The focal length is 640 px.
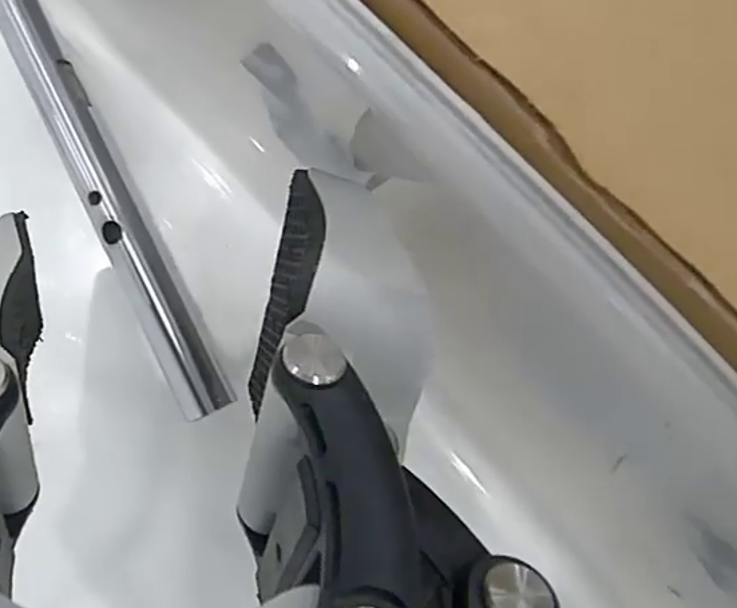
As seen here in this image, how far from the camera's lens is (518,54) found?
0.128 m

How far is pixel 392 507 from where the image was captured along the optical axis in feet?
0.250

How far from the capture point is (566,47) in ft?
0.425

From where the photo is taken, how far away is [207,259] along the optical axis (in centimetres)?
16.8

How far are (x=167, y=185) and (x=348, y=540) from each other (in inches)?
4.73

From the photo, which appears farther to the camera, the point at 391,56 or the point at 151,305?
the point at 151,305

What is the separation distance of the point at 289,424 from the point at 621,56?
9.4cm

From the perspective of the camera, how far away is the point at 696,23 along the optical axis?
0.133m

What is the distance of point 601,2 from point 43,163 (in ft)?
0.447

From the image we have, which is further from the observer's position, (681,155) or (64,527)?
(64,527)

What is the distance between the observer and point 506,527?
17.8 cm

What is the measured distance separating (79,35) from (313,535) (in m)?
0.152

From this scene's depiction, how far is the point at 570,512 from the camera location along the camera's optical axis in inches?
6.94

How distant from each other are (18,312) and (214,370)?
78 mm

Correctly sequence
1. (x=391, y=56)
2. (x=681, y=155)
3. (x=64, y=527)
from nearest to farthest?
(x=391, y=56) → (x=681, y=155) → (x=64, y=527)

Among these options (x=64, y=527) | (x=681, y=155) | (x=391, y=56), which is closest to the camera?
(x=391, y=56)

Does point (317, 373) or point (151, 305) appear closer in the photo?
point (317, 373)

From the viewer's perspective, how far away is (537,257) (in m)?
0.084

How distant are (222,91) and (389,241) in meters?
0.088

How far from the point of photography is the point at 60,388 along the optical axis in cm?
16.1

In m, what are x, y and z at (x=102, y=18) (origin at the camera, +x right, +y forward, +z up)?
(-0.073, 0.164, 0.078)

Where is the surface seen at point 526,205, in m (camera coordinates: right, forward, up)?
(0.017, 0.083, 0.011)

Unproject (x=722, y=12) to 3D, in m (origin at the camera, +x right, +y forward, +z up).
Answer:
(0.064, 0.134, 0.053)
